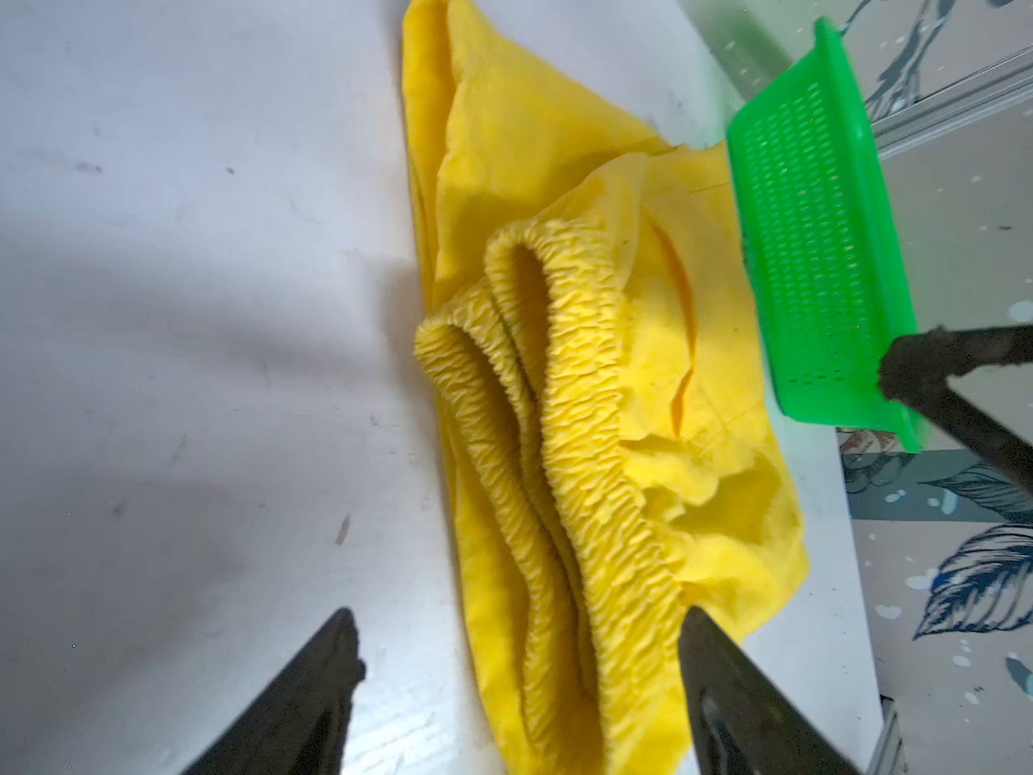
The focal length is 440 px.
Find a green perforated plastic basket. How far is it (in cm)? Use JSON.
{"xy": [822, 246], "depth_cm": 38.0}
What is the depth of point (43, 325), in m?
0.093
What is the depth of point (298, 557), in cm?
12.0
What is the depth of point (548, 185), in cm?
20.5
